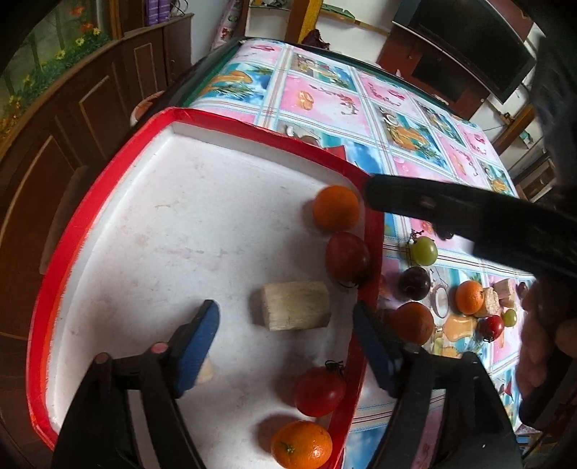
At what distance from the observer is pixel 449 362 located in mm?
61

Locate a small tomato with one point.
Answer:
[491,327]

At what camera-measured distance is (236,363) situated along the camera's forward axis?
0.12 metres

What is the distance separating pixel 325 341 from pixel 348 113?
11.11 inches

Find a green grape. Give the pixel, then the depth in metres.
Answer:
[424,251], 0.165 metres

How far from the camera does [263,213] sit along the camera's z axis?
162mm

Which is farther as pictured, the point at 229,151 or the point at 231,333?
the point at 229,151

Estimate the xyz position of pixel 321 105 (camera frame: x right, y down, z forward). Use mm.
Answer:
(47, -188, 256)

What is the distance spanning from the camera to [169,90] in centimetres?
22.8

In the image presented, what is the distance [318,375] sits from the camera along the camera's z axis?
0.344 feet

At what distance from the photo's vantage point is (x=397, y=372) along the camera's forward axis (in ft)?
0.21

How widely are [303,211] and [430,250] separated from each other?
11.6 centimetres

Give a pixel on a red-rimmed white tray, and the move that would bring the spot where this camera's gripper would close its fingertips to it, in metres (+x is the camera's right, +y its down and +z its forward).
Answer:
(108, 188), offset (-0.129, -0.075, -0.011)

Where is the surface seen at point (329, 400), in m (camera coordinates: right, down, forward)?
(0.023, 0.084, 0.097)

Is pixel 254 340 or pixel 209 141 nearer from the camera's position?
pixel 254 340

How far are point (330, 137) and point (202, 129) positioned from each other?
139mm

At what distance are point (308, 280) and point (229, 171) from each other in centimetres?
10.5

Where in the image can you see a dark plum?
[415, 281]

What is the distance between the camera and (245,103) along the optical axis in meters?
0.22

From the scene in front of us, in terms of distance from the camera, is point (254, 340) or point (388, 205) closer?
point (388, 205)

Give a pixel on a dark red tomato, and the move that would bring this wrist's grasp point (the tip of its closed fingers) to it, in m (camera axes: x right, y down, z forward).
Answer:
[347,256], offset (0.039, -0.027, 0.007)

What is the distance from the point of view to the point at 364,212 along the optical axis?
17.8cm
